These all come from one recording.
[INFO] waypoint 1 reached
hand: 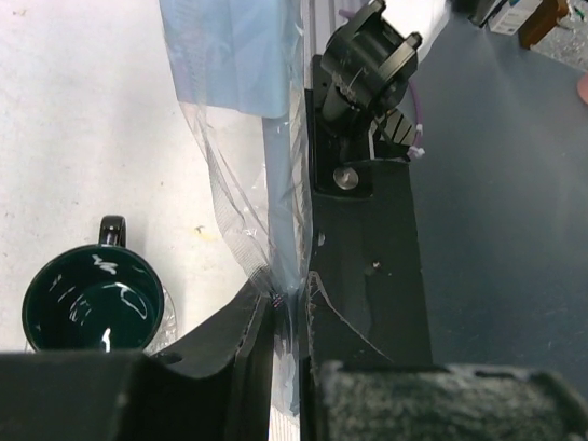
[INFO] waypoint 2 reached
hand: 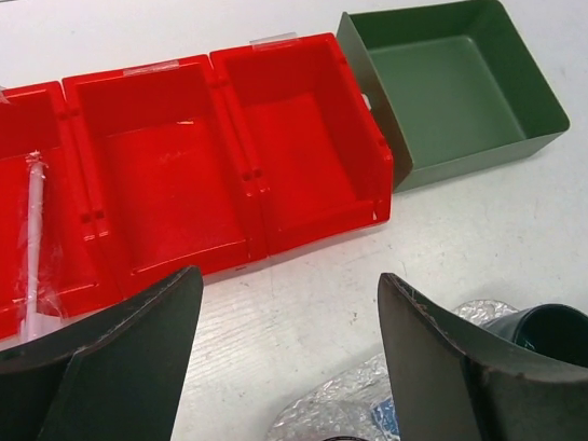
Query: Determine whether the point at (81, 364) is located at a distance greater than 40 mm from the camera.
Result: Yes
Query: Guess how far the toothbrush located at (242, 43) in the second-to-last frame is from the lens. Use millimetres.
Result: 82
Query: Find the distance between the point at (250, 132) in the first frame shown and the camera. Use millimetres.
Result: 96
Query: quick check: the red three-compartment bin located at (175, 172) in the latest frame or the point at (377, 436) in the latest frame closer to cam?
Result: point at (377, 436) in the latest frame
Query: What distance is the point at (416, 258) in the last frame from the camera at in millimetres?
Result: 418
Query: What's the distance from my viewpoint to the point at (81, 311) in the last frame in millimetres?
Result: 324
